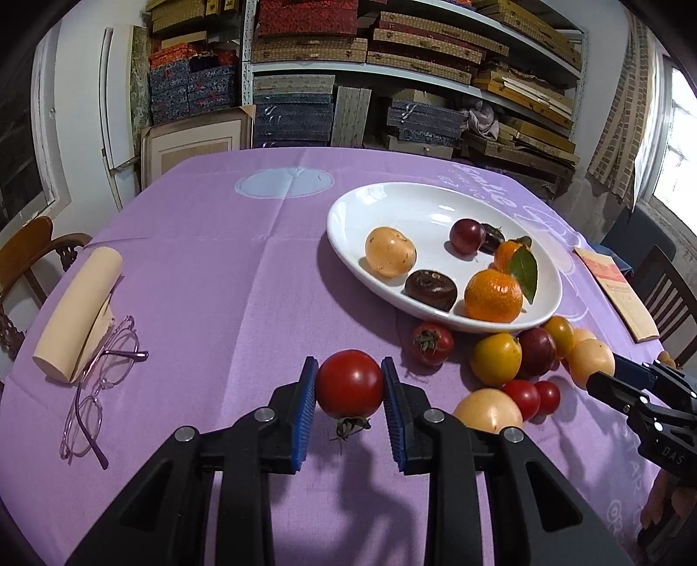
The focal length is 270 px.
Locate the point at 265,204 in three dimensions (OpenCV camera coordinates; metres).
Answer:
(-0.117, -0.127, 0.341)

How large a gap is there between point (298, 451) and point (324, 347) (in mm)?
121

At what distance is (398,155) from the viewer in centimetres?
60.5

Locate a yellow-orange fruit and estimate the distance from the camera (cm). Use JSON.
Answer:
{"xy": [495, 359], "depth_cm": 15.3}

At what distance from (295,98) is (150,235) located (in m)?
1.133

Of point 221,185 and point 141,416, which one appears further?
point 221,185

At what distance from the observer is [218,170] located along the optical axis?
452mm

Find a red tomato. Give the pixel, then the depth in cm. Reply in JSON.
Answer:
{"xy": [350, 383], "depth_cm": 10.2}

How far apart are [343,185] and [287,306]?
0.272m

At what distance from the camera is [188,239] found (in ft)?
0.893

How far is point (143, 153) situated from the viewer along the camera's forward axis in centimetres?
92.7

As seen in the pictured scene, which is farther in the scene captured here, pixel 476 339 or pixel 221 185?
pixel 221 185

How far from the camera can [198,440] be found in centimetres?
6.0

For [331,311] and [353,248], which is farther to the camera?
[353,248]

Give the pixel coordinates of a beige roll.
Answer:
(81, 314)

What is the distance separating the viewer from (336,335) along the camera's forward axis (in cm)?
19.5

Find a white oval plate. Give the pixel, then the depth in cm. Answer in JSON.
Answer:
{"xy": [384, 205], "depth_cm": 31.7}

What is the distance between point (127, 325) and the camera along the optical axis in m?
0.172

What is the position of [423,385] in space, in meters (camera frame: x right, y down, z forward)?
(0.050, 0.060, 0.170)

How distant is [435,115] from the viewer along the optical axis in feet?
3.557

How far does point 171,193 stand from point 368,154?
441 mm
